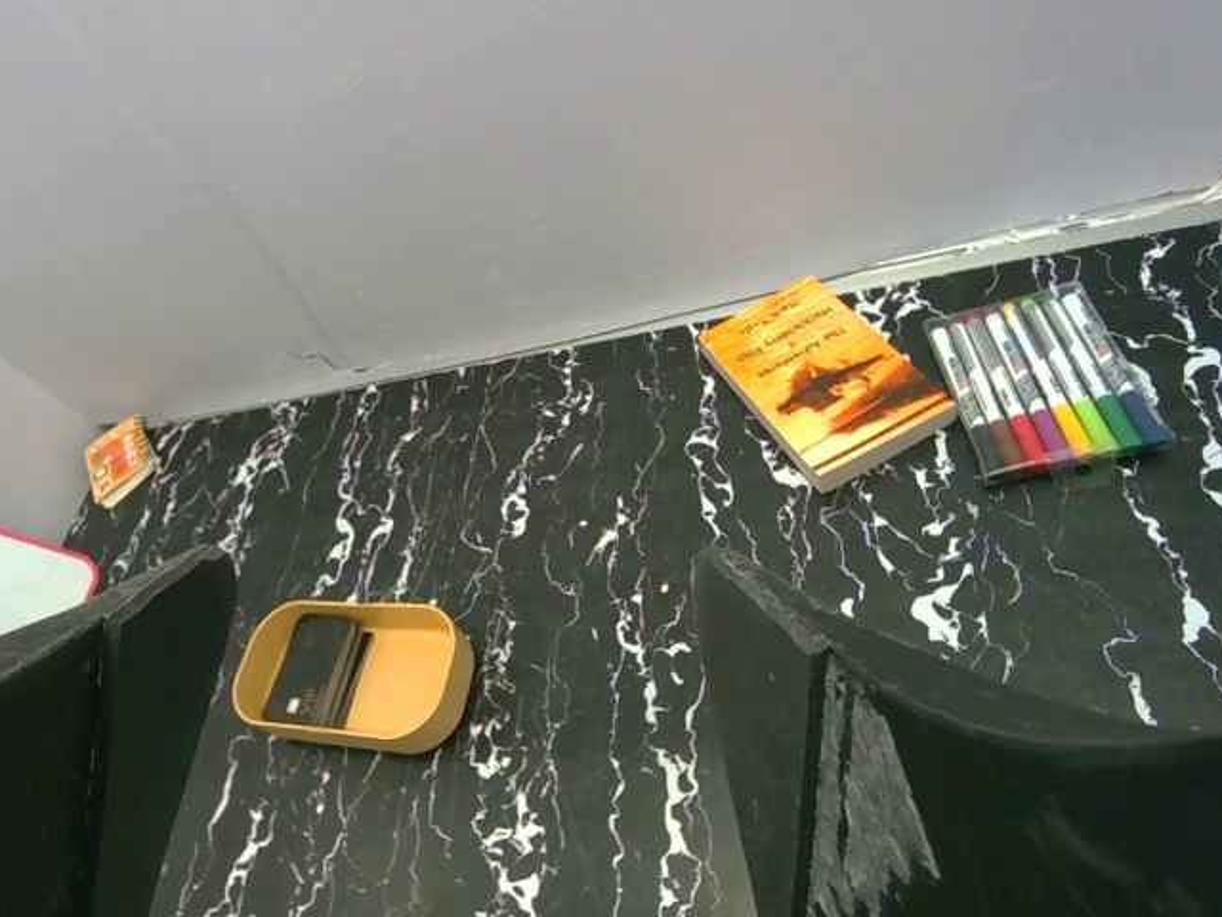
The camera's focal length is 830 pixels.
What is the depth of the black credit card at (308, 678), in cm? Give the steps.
Real span ~ 8.7 cm
Endpoints: (292, 723), (331, 615)
Span in the image = sqrt((331 - 292)**2 + (723 - 615)**2) = 115 px
Distance = focal length * real span / span in the image = 830 * 8.7 / 115 = 62.8 cm
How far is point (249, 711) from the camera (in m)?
0.635
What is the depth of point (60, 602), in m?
0.796
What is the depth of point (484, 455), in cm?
73.8
